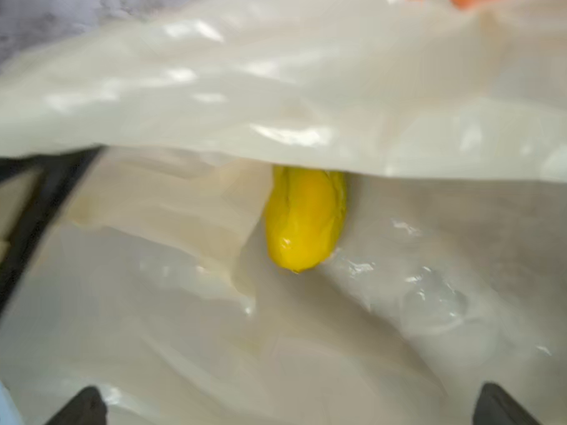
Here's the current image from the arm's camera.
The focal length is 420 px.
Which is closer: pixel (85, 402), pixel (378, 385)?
It looks like pixel (85, 402) is nearer.
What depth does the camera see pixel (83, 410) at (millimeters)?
90 millimetres or so.
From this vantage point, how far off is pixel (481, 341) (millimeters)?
About 236 millimetres from the camera.
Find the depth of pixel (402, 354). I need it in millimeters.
Depth: 250 millimetres.
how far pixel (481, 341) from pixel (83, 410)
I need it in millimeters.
Around 211 millimetres, point to point.
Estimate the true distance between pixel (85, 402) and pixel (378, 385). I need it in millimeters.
~196 millimetres
